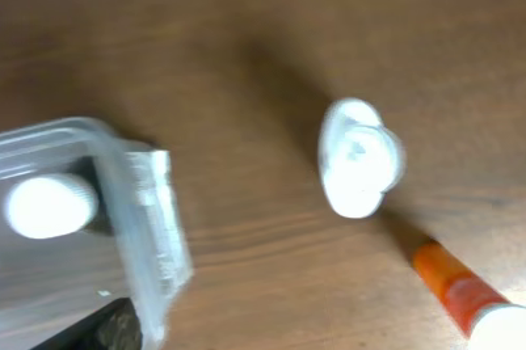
**Question:** If a laser pointer's dot moved from the white cap at [51, 205] to the orange tube on a screen displaying this picture, would it travel right or left?
**Answer:** right

**Question:** If the aim is to nudge the white cap at [51, 205] so it ends up nearer the orange tube, should the gripper contact the white cap at [51, 205] on its right or left side from the camera's perspective?
**Answer:** left

**Question:** If the screen darkens row by row starting at the top, which of the white cap at [51, 205] or the orange tube goes dark first?
**Answer:** the white cap

